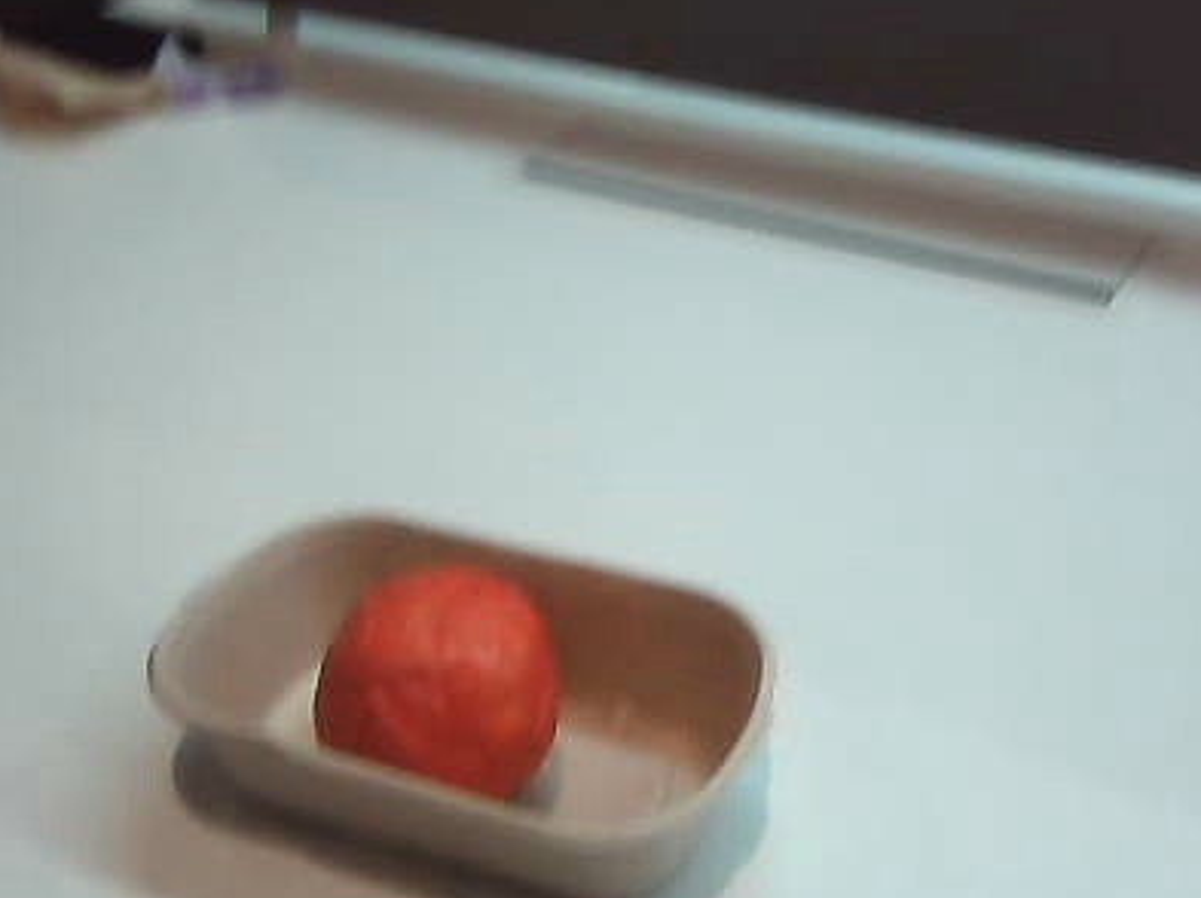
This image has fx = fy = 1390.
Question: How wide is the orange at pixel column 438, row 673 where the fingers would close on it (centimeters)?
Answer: 6.6 centimeters

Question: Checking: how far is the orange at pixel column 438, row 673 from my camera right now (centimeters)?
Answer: 38.9 centimeters

